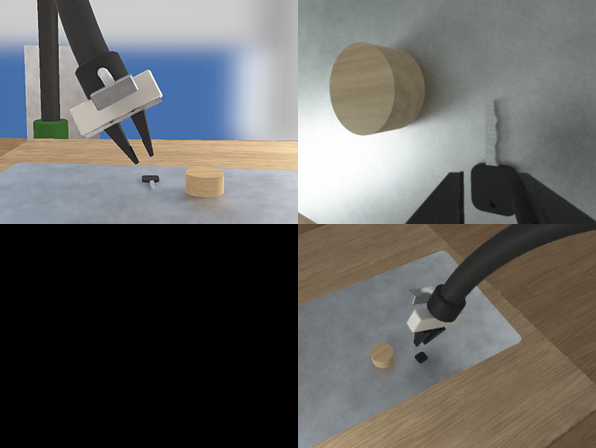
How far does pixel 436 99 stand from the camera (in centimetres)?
14.3

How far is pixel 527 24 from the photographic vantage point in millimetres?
113

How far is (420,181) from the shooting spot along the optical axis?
0.15 m

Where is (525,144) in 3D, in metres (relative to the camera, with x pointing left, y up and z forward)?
(-0.039, -0.016, 0.118)

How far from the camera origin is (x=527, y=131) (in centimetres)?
11.7

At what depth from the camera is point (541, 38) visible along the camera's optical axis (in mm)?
110

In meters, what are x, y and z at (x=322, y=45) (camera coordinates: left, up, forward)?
(0.095, 0.051, 0.192)

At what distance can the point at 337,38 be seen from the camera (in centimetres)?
18.3

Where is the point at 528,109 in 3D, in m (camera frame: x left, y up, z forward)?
(-0.040, 0.001, 0.116)

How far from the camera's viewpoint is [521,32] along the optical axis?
115 millimetres

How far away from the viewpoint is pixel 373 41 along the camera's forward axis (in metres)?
0.17

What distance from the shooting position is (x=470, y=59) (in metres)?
0.13
